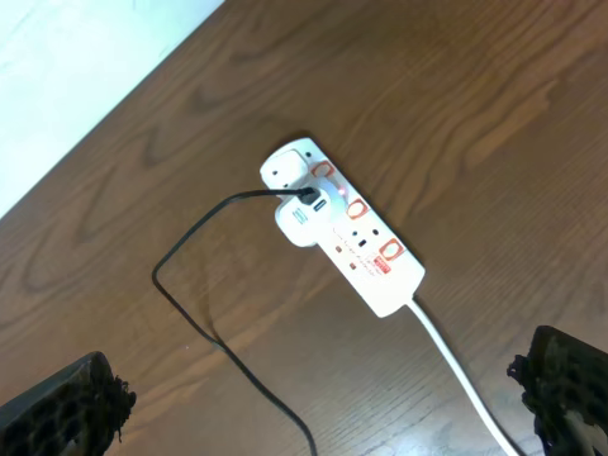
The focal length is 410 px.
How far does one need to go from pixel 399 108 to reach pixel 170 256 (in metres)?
0.320

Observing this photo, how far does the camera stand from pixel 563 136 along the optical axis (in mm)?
407

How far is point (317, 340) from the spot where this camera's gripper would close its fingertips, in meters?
0.362

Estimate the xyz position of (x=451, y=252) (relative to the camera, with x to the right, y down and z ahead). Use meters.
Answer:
(0.152, 0.025, 0.422)

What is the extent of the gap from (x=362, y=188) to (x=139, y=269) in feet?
0.953

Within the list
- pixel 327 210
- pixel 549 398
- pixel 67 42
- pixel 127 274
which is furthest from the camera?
pixel 127 274

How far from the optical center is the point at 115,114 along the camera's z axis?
54.3cm

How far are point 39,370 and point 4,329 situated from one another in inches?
3.16

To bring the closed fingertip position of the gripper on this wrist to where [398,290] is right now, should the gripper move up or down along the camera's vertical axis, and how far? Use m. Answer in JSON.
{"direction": "down", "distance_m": 0.027}

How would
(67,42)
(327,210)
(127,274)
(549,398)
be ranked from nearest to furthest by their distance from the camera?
(549,398)
(327,210)
(67,42)
(127,274)

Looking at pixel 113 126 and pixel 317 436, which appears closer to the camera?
pixel 317 436

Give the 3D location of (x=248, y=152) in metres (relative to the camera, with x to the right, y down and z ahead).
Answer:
(-0.065, -0.089, 0.489)

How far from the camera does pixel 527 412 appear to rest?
38.7 cm

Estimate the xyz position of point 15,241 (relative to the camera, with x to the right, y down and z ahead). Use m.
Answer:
(-0.397, 0.018, 0.565)

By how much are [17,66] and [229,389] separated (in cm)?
41.2

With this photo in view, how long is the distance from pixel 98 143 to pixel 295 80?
0.278 metres

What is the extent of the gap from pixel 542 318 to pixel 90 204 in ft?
1.784

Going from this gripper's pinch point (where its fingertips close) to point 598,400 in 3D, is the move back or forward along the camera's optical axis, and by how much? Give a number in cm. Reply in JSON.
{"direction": "back", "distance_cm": 2.7}

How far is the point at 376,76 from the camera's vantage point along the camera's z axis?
46.3cm

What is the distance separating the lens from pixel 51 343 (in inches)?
21.03

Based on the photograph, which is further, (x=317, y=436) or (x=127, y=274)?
(x=127, y=274)

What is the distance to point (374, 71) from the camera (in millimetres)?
465

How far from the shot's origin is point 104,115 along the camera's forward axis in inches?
21.54

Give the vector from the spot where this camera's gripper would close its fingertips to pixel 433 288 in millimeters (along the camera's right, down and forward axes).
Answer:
(133, 27, 327)

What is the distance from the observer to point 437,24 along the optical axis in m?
0.453

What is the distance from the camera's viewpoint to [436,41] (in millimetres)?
452

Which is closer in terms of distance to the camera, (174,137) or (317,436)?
(317,436)
